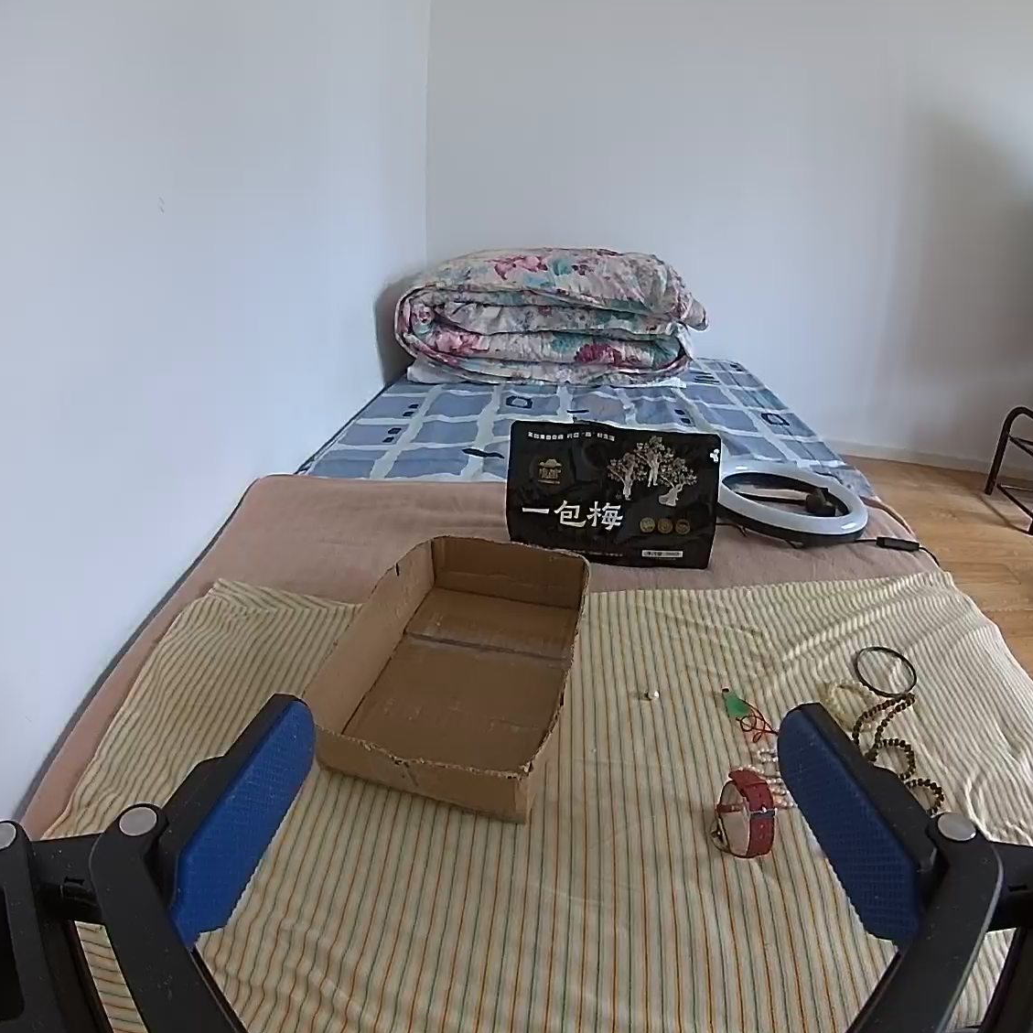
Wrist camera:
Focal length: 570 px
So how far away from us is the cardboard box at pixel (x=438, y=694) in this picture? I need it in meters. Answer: 0.449 m
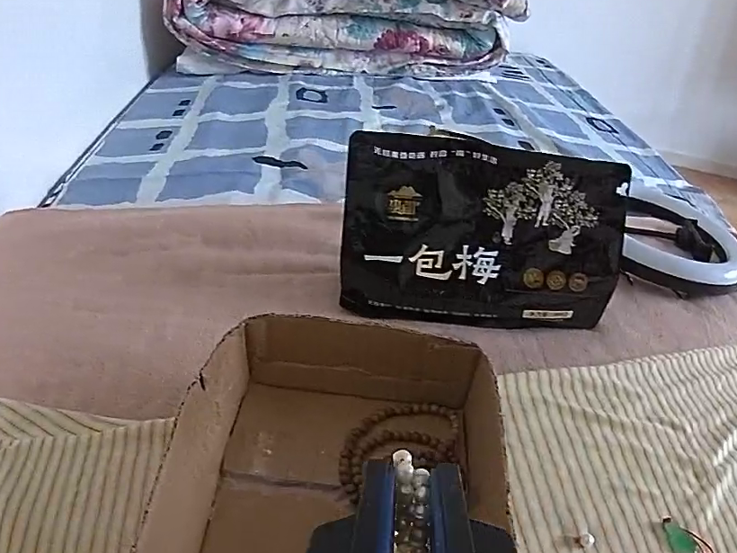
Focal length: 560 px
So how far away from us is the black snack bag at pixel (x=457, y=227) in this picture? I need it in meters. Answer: 0.435 m
